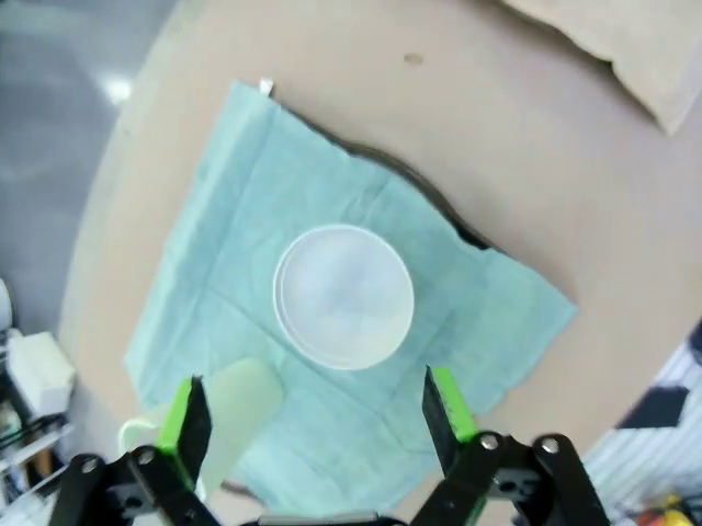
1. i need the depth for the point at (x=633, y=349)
roughly 29 cm
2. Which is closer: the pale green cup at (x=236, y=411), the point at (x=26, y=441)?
the pale green cup at (x=236, y=411)
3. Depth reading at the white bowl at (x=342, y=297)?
roughly 35 cm
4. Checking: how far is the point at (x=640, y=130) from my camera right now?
roughly 26 cm
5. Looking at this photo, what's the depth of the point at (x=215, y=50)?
roughly 36 cm
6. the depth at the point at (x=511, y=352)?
roughly 31 cm
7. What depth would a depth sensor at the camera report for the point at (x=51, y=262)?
roughly 169 cm
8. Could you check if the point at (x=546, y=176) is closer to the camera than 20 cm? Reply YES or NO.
NO
